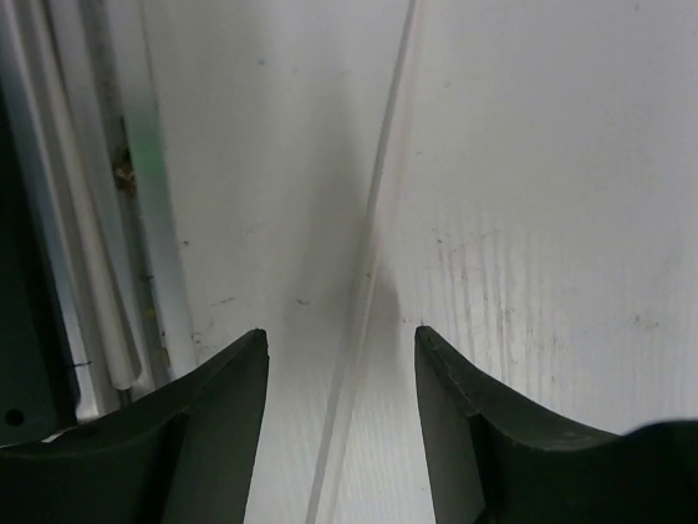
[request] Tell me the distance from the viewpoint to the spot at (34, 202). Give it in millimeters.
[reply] 158
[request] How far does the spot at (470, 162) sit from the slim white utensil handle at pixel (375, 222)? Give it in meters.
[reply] 0.038
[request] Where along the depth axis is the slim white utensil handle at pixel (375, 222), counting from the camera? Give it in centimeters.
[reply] 16.8
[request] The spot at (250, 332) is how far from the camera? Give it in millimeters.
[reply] 139
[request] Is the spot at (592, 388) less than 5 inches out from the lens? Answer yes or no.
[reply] No.
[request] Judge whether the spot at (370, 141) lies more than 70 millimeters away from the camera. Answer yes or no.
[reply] Yes.
